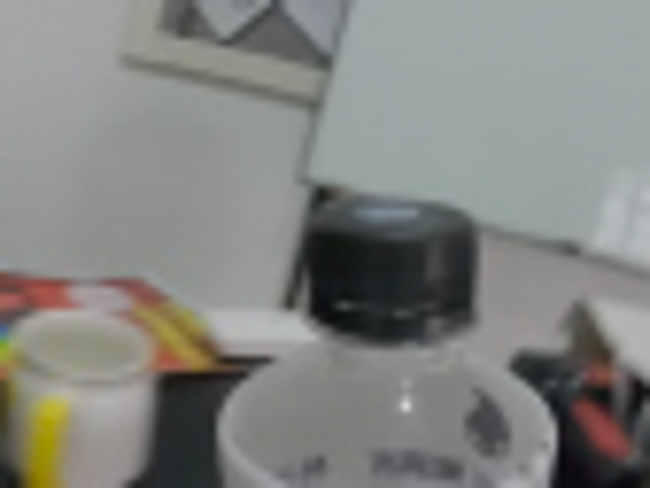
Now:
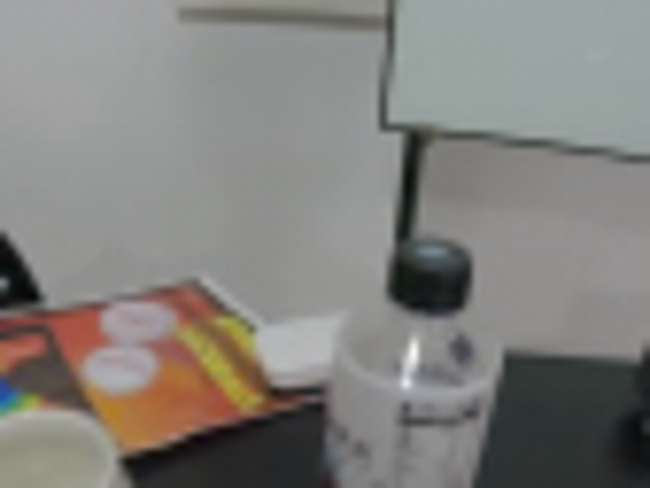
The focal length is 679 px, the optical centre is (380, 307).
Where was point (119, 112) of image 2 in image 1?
[51, 140]
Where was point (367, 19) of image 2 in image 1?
[286, 95]
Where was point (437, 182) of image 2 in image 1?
hidden
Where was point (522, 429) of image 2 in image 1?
hidden
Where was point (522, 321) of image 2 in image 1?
hidden
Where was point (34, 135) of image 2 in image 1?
out of view
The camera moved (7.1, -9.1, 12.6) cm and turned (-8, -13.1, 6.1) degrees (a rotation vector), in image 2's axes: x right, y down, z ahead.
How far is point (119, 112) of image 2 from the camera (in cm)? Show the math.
Same point in image 1: (51, 140)
Lens distortion: too large to triangulate
Depth by eye: about 118.1 cm
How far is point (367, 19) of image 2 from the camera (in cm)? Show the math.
Same point in image 1: (286, 95)
Lens distortion: too large to triangulate
Depth by eye: about 110.9 cm
